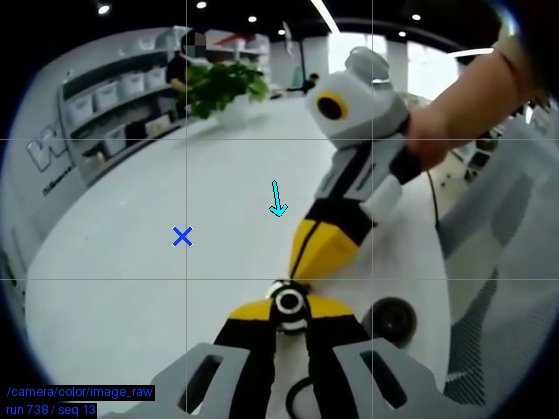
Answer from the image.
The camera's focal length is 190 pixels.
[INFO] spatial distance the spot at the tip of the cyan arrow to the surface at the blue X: 13 centimetres
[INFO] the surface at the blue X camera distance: 21 centimetres
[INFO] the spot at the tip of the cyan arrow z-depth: 23 centimetres
